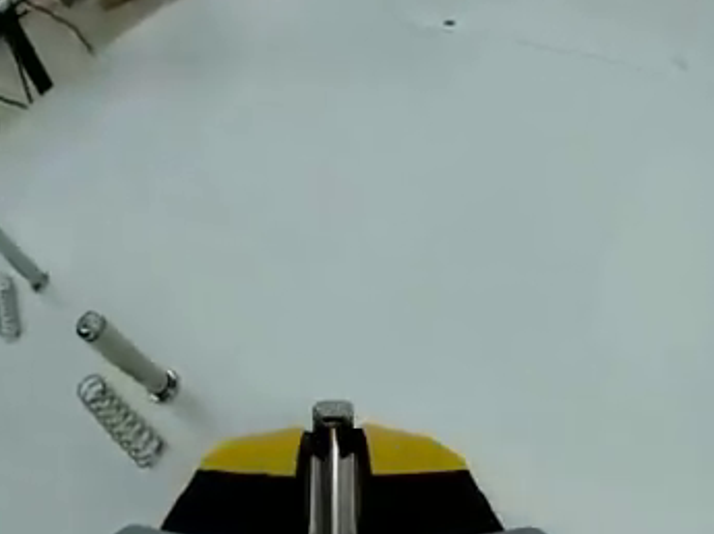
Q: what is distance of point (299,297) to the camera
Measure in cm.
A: 20.0 cm.
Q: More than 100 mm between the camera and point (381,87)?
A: Yes.
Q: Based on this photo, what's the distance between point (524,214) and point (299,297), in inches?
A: 4.7 in.
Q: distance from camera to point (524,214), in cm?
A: 20.8 cm.
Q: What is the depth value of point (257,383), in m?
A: 0.176 m.
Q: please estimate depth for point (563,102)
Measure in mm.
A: 261 mm.
